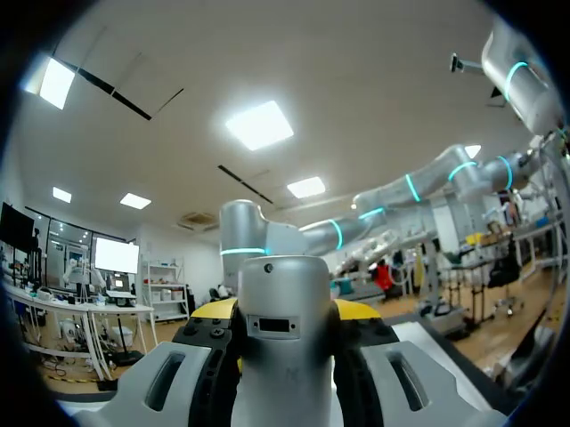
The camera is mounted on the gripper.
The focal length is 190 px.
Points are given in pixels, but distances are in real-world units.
straight-line distance the spot at (275,237) to the spot at (359,263): 1.45 m.
farther from lens, the spot at (160,187) or the spot at (207,108): The spot at (160,187).
the spot at (404,324) z distance from camera: 0.53 m.
depth reading for the spot at (271,197): 3.83 m.
nearer item, the spot at (275,237) vs the spot at (359,263): The spot at (275,237).
camera-to-spot at (435,219) distance: 4.14 m.
